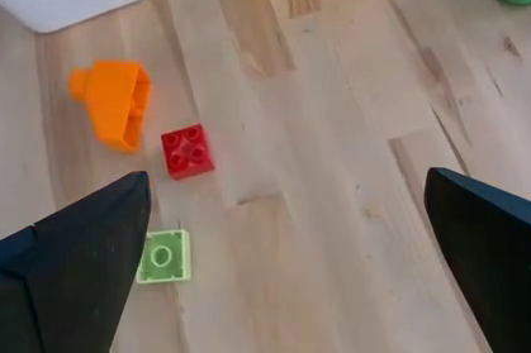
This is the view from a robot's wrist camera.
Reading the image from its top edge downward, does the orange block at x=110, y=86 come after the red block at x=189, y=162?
No.

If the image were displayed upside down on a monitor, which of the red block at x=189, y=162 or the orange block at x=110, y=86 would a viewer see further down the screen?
The orange block.

